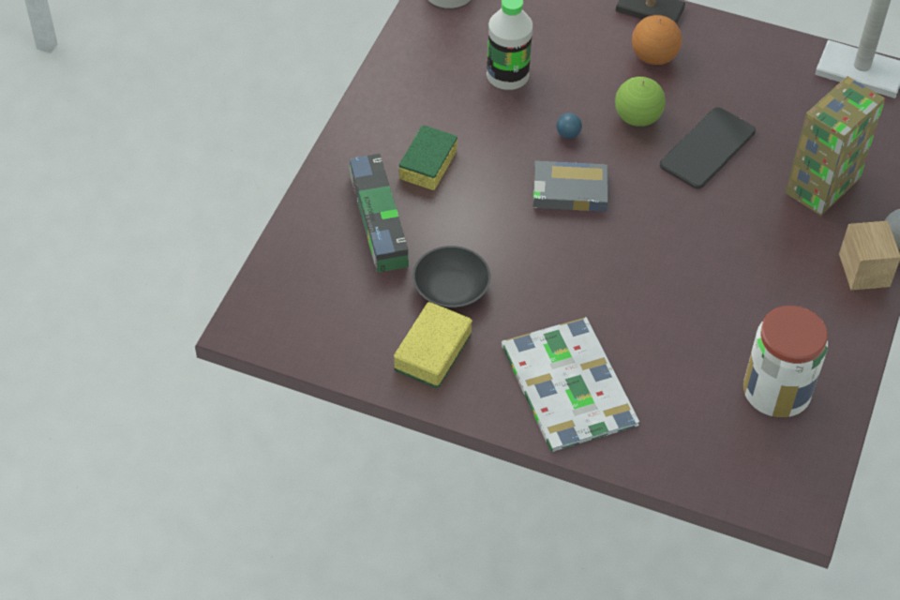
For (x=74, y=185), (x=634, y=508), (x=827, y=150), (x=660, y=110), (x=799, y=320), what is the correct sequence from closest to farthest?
(x=799, y=320)
(x=827, y=150)
(x=660, y=110)
(x=634, y=508)
(x=74, y=185)

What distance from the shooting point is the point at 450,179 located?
2.44 meters

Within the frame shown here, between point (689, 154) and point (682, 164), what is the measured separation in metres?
0.02

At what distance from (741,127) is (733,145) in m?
0.04

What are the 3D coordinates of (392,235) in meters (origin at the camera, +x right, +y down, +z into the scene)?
(-0.079, -0.088, 2.319)

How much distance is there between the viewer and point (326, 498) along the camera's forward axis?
10.215 feet

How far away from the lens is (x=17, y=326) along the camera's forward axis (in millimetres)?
3338

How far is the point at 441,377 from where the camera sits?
2.21 meters

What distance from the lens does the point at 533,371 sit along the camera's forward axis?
2.22 meters

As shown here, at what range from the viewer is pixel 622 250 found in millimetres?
2361

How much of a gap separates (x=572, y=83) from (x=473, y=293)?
434 mm

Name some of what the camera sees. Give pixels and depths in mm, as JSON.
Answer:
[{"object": "bottle", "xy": [509, 46], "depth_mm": 2475}, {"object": "jar", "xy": [786, 361], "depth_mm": 2100}]

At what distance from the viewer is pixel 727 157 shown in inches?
96.83

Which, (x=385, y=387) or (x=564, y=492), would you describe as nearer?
(x=385, y=387)

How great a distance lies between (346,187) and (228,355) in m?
0.33

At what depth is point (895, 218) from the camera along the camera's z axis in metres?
2.33

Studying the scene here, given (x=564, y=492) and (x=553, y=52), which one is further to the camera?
(x=564, y=492)

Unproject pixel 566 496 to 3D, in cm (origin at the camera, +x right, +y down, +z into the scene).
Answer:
(21.5, 36.2, 312.4)
